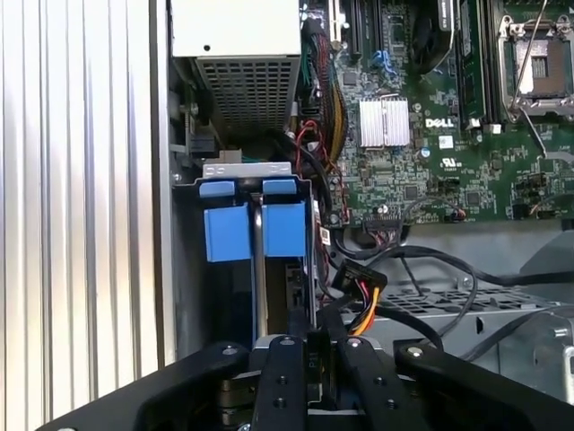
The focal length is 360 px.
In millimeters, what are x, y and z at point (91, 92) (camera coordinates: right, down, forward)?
(-184, -120, 331)

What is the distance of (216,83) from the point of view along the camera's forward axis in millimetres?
199

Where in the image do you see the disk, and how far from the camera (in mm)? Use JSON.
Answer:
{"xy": [284, 228], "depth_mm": 178}

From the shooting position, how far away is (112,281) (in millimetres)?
327

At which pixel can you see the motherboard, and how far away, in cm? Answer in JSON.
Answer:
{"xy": [422, 153], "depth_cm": 31.8}

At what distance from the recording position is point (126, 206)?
0.329m

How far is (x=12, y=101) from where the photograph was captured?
326 millimetres

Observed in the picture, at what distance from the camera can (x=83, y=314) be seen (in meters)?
0.324

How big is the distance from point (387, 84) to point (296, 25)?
0.177 m

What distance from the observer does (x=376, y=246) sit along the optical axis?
31.2 centimetres

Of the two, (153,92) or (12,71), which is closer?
(153,92)

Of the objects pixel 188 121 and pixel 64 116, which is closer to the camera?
pixel 188 121

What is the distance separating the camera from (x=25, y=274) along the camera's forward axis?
0.321 meters

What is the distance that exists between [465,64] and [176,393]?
35.0 cm

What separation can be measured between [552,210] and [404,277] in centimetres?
15.0

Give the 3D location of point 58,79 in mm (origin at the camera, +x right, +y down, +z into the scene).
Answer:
(-215, -132, 329)

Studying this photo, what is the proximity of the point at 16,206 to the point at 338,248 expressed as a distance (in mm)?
297

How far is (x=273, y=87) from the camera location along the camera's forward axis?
0.210m

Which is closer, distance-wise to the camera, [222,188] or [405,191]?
[222,188]
